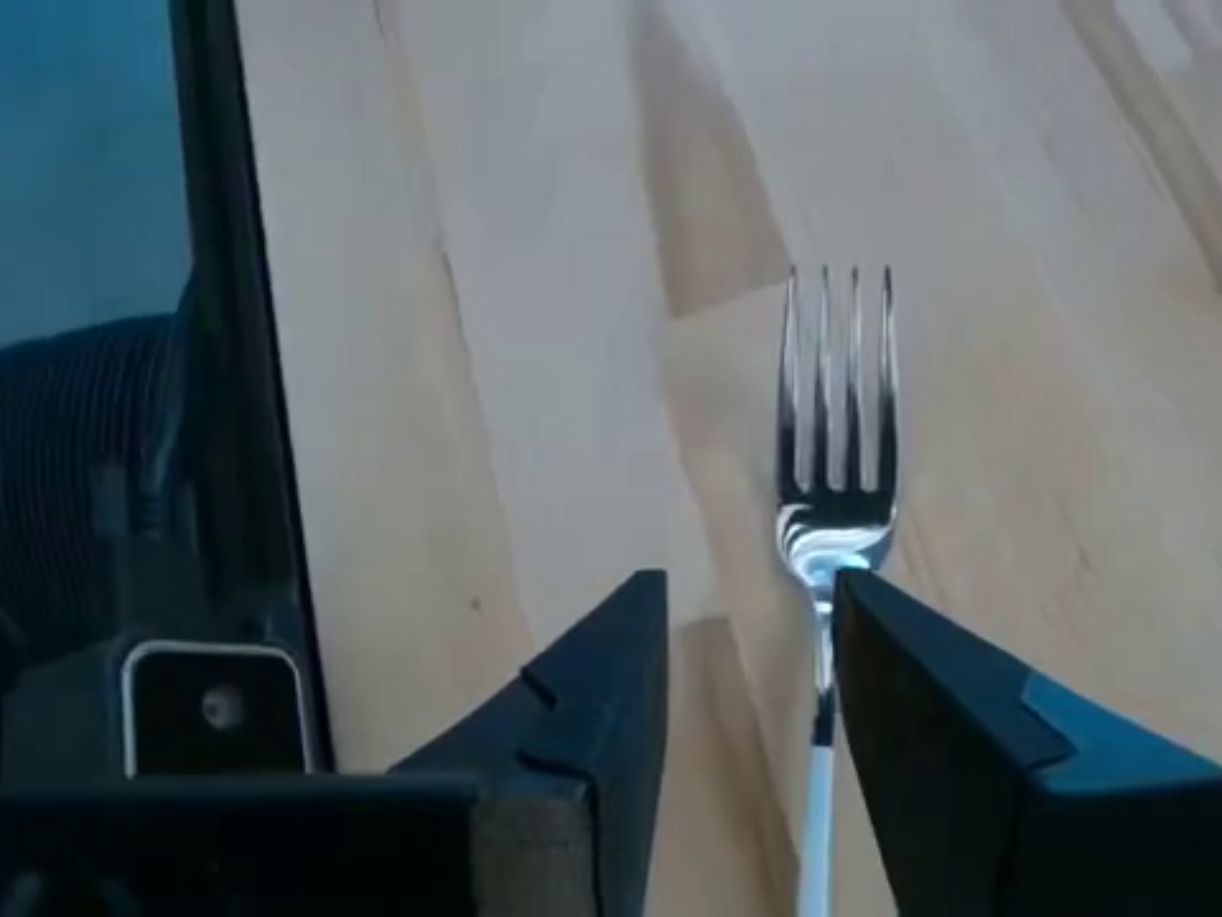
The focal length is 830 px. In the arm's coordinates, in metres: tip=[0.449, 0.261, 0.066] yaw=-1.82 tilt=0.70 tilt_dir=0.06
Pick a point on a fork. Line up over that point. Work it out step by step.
Fork: at (836, 531)
Spot straight below the gripper: (811, 644)
Offset right in the picture ≈ 0.005 m
Offset up in the picture ≈ 0.023 m
Picture right, in the arm's axes = (cos(yaw), sin(yaw)) = (cos(-1.82), sin(-1.82)) = (-0.247, -0.969)
Picture up, in the arm's axes = (-sin(yaw), cos(yaw)) = (0.969, -0.247)
Move = offset right × picture right + offset up × picture up = 0.005 × (-0.247, -0.969) + 0.023 × (0.969, -0.247) = (0.021, -0.011) m
Goal = tip + move = (0.449, 0.261) + (0.021, -0.011) = (0.470, 0.250) m
Distance to move = √(0.021² + (-0.011)²) = 0.024 m
Lined up to begin with (within 0.02 m)? 0.024 ≥ 0.02, so no
